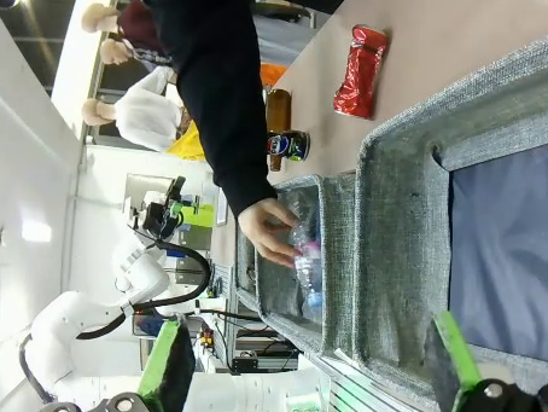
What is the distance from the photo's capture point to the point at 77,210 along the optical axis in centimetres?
506.2

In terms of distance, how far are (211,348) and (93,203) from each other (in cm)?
332.0

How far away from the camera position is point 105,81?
5357 mm

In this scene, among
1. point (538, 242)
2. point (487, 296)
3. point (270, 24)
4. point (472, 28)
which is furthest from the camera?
point (270, 24)

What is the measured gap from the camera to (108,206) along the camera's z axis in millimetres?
5139

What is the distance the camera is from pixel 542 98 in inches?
10.12

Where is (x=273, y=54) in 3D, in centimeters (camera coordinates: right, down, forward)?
(-0.9, -90.8, 251.9)

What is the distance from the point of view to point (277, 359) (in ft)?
7.702

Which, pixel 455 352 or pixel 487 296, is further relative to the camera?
pixel 487 296

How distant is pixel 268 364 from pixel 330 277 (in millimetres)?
1992

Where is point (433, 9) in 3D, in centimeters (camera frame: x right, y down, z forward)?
(18.2, -22.8, 44.4)

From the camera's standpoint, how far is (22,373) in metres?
3.274

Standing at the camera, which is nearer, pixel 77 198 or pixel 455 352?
pixel 455 352

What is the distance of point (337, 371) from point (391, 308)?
1.924 ft

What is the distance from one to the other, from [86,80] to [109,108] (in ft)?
9.596

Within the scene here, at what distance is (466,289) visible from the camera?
0.359 meters

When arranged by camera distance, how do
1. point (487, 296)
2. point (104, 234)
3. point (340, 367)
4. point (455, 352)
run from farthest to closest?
point (104, 234) > point (340, 367) > point (487, 296) > point (455, 352)

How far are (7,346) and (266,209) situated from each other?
3476mm

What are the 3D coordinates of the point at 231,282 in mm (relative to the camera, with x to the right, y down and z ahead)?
(-238, 418, 2372)

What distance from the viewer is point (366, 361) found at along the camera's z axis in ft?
1.234

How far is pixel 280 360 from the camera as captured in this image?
2322mm

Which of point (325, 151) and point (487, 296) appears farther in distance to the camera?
point (325, 151)

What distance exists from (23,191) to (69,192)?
1395 millimetres
